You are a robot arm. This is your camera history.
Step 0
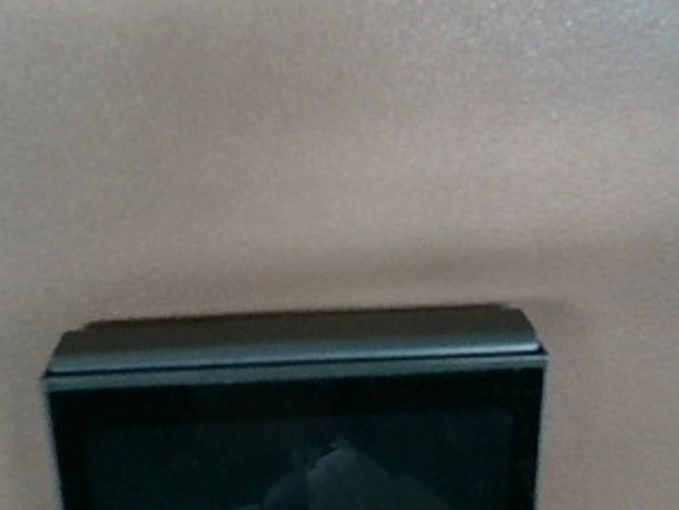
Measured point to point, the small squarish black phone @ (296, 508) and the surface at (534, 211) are 58 millimeters apart.
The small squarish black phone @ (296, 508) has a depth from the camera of 133 millimeters.
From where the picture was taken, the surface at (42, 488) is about 144 millimeters away.
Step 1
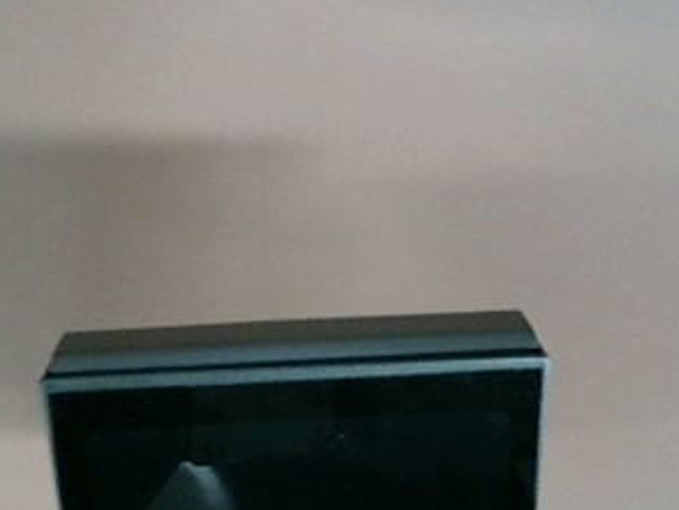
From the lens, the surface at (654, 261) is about 270 millimeters away.
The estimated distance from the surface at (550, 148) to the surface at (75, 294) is 133 millimeters.
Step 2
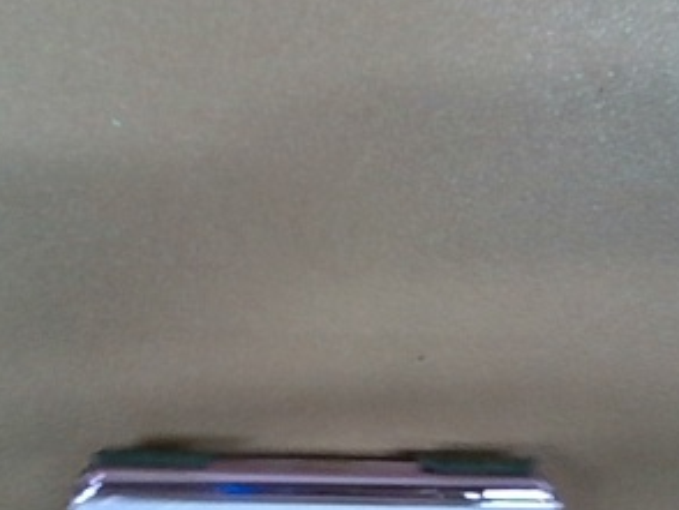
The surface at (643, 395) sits 148 millimeters from the camera.
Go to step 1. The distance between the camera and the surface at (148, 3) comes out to 206 millimeters.
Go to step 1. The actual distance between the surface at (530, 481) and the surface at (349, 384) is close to 33 millimeters.
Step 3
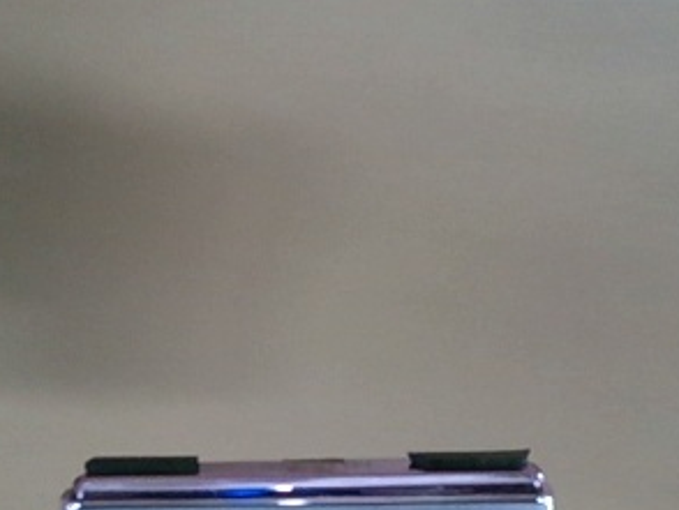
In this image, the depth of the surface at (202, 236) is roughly 292 millimeters.
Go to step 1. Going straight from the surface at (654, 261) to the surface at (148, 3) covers 164 millimeters.
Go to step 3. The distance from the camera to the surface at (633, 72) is 287 millimeters.
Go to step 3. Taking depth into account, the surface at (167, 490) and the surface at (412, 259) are 186 millimeters apart.
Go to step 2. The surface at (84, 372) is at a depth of 143 millimeters.
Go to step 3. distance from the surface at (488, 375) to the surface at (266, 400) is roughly 85 millimeters
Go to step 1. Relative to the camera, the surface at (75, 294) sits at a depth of 238 millimeters.
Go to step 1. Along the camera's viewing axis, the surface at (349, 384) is 131 millimeters out.
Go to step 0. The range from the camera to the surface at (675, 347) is 146 millimeters.
